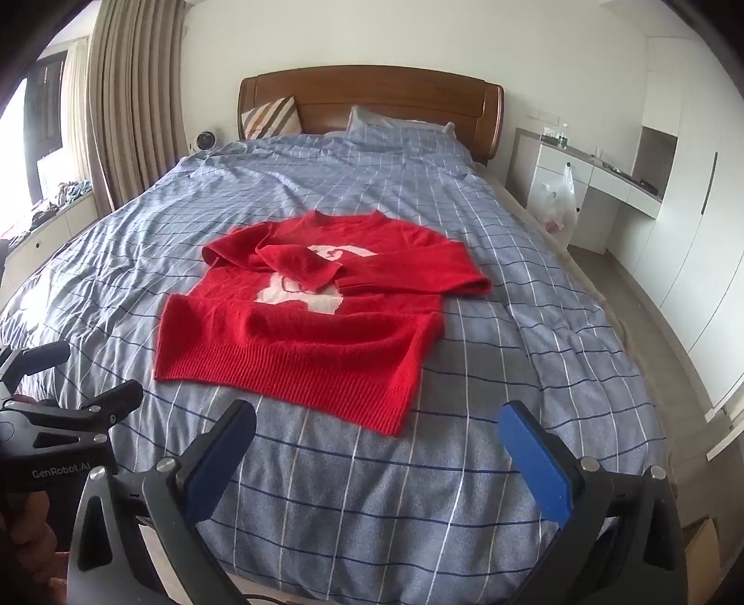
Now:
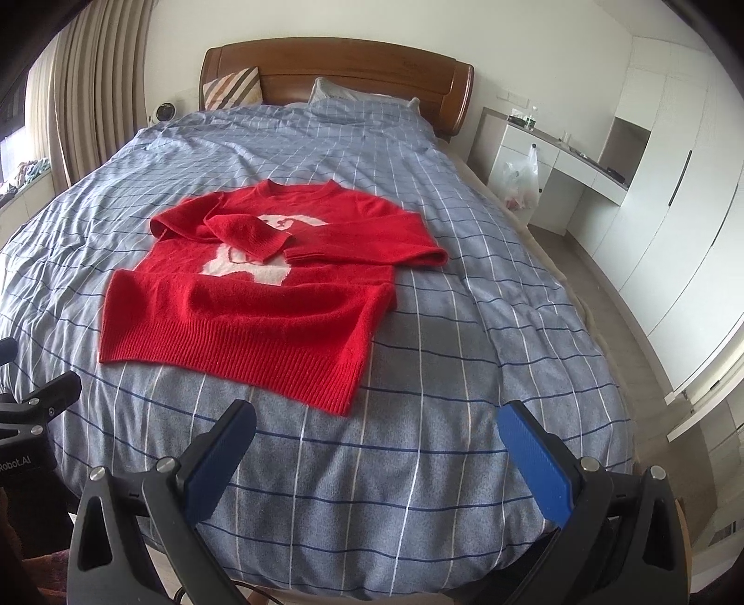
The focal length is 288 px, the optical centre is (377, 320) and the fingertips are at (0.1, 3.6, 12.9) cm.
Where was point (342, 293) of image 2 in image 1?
[393, 322]
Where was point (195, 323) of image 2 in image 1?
[252, 347]
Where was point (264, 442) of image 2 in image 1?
[317, 460]
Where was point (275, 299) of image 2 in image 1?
[330, 327]
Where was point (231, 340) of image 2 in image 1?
[288, 365]
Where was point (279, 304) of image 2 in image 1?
[333, 331]
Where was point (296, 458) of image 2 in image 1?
[347, 475]
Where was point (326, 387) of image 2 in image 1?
[378, 410]
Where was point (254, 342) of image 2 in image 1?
[310, 367]
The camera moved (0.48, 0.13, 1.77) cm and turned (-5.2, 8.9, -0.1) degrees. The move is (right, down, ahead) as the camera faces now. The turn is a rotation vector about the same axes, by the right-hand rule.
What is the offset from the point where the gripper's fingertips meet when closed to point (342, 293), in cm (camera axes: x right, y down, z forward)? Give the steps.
Match in image 1: (393, 322)
Lens distortion: small
Corrected for the turn = (393, 322) rotated by (5.2, -8.9, 0.1) degrees = (348, 296)
Disparity in x = 348 - 342 = 6 px, too small to triangulate
Depth by eye: about 27.8 cm
Right of the camera = (x - centre x) * depth / focal length = (342 - 377) * 27.8 / 288 = -3.4 cm
Down from the camera = (y - centre y) * depth / focal length = (293 - 320) * 27.8 / 288 = -2.6 cm
From the fingertips = (right, down, depth) - fingertips = (-3.4, -2.6, 27.8) - (0.1, 3.6, 12.9) = (-3.5, -6.2, 14.9) cm
Is that point where the fingertips would close? no
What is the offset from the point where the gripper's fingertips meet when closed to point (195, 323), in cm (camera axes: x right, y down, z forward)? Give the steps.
Match in image 1: (252, 347)
Lens distortion: too large to triangulate
Depth by eye: about 22.7 cm
Right of the camera: about -16.8 cm
Down from the camera: about 0.3 cm
From the fingertips = (right, down, depth) - fingertips = (-16.8, 0.3, 22.7) - (0.1, 3.6, 12.9) = (-16.9, -3.3, 9.8) cm
Is that point where the fingertips would close? no
